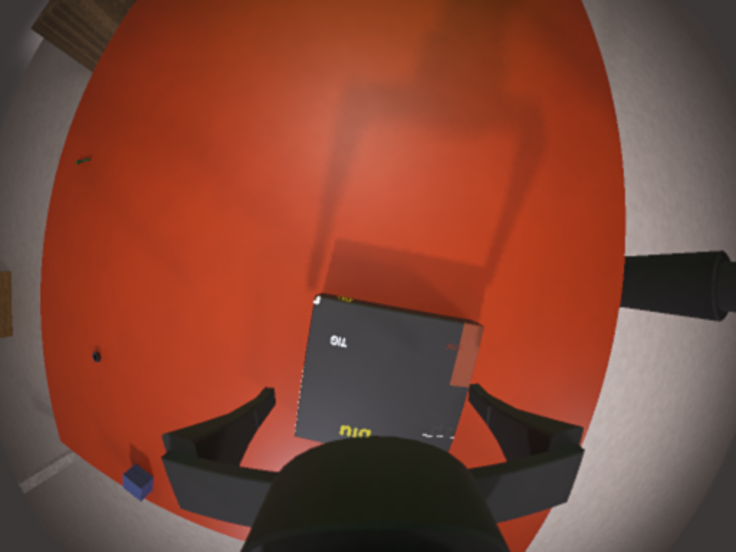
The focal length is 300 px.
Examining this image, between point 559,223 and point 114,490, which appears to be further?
point 114,490

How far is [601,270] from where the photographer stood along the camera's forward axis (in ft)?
0.637

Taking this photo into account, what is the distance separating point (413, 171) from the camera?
0.640ft

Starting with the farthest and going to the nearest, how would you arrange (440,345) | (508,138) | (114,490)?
(114,490) > (508,138) > (440,345)

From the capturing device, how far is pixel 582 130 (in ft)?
0.633

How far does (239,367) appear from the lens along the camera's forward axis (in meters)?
0.198

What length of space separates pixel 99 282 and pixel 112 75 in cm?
24.5

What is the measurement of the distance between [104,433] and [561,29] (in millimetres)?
664

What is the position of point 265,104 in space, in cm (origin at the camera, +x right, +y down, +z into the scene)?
(-8.0, -13.4, 19.5)

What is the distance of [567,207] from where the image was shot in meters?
0.194

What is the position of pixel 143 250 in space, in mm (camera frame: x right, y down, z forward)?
(-188, -21, 198)

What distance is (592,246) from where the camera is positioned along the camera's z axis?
0.637ft

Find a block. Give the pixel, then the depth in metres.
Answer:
[138, 482], 0.181 metres

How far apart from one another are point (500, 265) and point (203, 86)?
0.939ft

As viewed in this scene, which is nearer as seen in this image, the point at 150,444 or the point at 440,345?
the point at 440,345

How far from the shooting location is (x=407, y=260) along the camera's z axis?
7.71 inches

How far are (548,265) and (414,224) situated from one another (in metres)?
0.107

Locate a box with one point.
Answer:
(384, 373)

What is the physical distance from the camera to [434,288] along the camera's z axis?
0.196m
